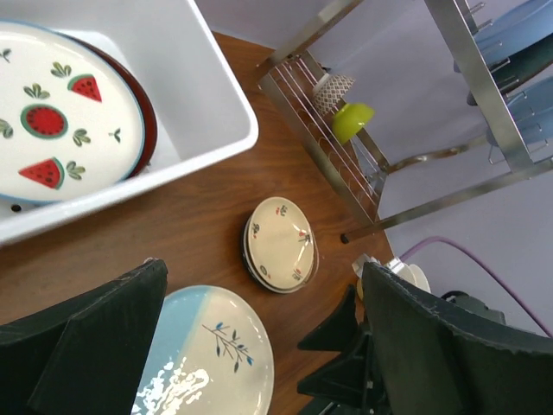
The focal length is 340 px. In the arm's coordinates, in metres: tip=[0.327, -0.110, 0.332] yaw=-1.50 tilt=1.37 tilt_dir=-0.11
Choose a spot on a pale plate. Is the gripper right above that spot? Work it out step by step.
Pale plate: at (210, 365)
Going straight down, the gripper lands at: (83, 331)
Error right in the image ≈ 0.141 m
Error up in the image ≈ -0.031 m
Image right, in the arm's axes = (cos(yaw), sin(yaw)) = (cos(-1.50), sin(-1.50)) = (0.071, -0.997)
Image up, in the arm's axes = (-sin(yaw), cos(yaw)) = (0.997, 0.071)
Move = error right * image right + error up * image up = 0.141 * (0.071, -0.997) + (-0.031) * (0.997, 0.071) = (-0.021, -0.143) m
New position = tip + move = (0.327, -0.110) + (-0.021, -0.143) = (0.306, -0.253) m
Distance to move = sqrt((-0.021)^2 + (-0.143)^2) = 0.145 m
Lined up (within 0.02 m)? 0.145 >= 0.02, so no
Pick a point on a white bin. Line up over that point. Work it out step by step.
White bin: at (162, 39)
Going straight down, the gripper lands at: (83, 331)
Error right in the image ≈ -0.012 m, after correcting for the viewing angle (in raw pixels, the point is right of the landing spot)
Error up in the image ≈ 0.363 m
Image right, in the arm's axes = (cos(yaw), sin(yaw)) = (cos(-1.50), sin(-1.50)) = (0.071, -0.997)
Image up, in the arm's axes = (-sin(yaw), cos(yaw)) = (0.997, 0.071)
Move = error right * image right + error up * image up = -0.012 * (0.071, -0.997) + 0.363 * (0.997, 0.071) = (0.361, 0.038) m
New position = tip + move = (0.327, -0.110) + (0.361, 0.038) = (0.688, -0.072) m
Distance to move = sqrt(0.361^2 + 0.038^2) = 0.363 m
Lined up to begin with (within 0.02 m)? 0.363 >= 0.02, so no
